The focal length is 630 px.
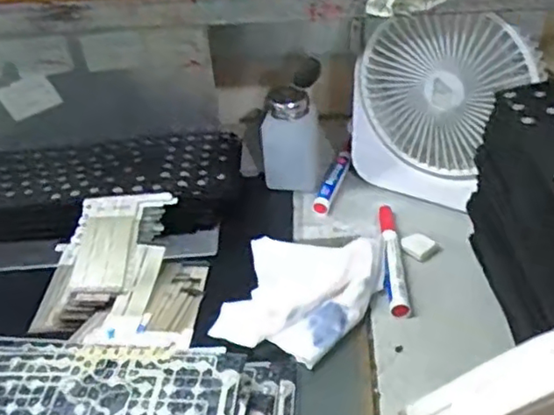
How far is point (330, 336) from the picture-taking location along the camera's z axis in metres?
0.492

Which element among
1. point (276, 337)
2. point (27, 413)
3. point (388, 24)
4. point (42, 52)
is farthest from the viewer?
point (42, 52)

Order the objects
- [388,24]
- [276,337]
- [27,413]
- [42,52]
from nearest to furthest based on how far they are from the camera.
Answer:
[27,413] → [276,337] → [388,24] → [42,52]

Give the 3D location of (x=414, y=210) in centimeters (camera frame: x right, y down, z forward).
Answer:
(13.8, 0.3, 63.0)

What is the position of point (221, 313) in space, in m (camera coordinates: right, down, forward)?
(-0.046, 0.087, 0.520)

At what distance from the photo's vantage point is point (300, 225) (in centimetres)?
63.1

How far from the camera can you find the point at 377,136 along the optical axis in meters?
0.639

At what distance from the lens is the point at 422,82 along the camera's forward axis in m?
0.582

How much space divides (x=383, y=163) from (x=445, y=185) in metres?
0.070

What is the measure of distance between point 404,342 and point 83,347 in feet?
0.812

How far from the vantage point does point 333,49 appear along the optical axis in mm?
810

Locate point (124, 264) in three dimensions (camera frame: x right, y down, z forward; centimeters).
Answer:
(-13.1, 4.9, 54.6)

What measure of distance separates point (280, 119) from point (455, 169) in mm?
183

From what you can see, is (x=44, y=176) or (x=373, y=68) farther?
(x=44, y=176)

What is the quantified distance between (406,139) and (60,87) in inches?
14.89

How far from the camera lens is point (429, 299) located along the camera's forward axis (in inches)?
20.78

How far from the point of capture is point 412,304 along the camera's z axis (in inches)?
20.64

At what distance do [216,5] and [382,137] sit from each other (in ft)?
0.768

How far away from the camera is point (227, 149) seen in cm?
68.4

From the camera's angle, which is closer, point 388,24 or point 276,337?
point 276,337

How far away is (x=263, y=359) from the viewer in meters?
0.488

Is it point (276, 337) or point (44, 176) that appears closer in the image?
point (276, 337)

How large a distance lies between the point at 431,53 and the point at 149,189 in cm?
29.5
